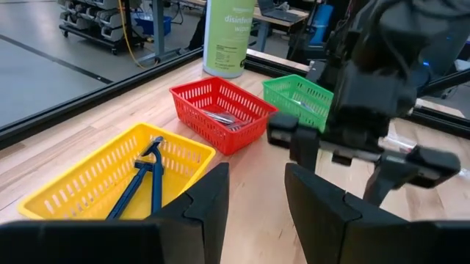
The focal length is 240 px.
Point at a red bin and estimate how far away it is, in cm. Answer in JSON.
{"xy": [211, 94], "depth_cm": 46.1}
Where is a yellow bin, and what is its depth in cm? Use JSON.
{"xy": [81, 195], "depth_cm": 24.4}
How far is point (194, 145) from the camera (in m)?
0.289
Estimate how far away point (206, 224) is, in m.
0.064
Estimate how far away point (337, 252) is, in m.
0.062
